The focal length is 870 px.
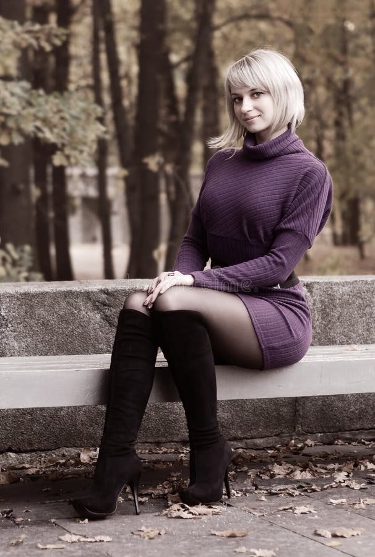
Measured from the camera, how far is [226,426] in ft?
15.5

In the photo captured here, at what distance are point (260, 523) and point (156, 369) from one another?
2.49 feet

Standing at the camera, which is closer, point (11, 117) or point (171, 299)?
point (171, 299)

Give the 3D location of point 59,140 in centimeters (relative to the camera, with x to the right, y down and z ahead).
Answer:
(-115, -124, 777)

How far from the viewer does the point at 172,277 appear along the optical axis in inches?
140

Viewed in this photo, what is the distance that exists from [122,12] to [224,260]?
1452cm

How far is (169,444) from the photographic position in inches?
184

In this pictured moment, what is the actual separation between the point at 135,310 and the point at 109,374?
0.28 metres

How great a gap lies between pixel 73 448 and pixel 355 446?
1538 mm

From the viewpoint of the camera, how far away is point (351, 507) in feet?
11.6

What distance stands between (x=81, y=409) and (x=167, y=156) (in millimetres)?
10025

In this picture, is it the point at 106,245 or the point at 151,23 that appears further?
the point at 106,245

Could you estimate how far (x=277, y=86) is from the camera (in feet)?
12.3

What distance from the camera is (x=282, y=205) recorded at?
3725mm

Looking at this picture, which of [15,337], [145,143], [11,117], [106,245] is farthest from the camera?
[106,245]

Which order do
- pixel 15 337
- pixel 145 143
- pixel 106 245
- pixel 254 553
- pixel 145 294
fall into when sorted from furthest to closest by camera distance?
pixel 106 245, pixel 145 143, pixel 15 337, pixel 145 294, pixel 254 553

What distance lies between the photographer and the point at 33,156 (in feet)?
45.4

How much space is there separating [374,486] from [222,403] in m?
1.07

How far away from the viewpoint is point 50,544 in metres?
3.10

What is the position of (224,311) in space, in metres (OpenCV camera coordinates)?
(0.15, 0.14, 3.55)

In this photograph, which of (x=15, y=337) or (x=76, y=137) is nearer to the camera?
(x=15, y=337)

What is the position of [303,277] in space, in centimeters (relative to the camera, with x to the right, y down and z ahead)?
(65, -1, 487)

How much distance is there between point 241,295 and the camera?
3.65 meters
